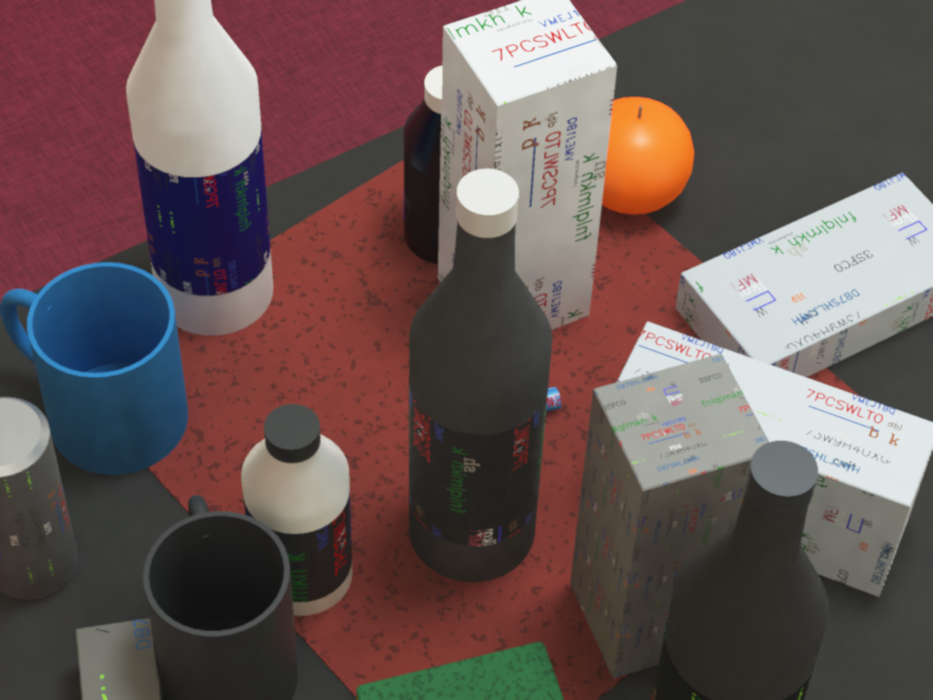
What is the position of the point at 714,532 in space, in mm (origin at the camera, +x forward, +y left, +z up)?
(1116, -131, -96)

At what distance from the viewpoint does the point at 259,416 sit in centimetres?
131.6

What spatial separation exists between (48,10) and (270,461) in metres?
1.570

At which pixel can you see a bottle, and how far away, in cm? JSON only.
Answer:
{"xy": [750, 595], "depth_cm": 98.6}

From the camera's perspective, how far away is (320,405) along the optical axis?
52.06 inches

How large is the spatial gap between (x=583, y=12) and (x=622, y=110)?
4.080ft

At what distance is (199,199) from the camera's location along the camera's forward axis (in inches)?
49.25

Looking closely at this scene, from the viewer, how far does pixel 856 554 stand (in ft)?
4.017

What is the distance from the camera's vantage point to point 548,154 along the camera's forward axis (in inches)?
48.17

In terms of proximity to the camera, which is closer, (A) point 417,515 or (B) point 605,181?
(A) point 417,515

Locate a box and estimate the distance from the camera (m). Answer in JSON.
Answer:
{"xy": [533, 132], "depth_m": 1.202}

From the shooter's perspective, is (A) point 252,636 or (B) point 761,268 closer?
(A) point 252,636

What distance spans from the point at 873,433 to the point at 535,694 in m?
0.242

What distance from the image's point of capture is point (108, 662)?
1.165 meters

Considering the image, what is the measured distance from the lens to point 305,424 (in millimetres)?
1133

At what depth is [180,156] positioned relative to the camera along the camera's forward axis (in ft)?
4.008

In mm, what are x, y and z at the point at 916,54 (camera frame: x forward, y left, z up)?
(1528, -325, 213)

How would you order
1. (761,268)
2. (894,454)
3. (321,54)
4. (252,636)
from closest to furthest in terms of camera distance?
1. (252,636)
2. (894,454)
3. (761,268)
4. (321,54)

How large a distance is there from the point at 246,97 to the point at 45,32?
1.414 metres
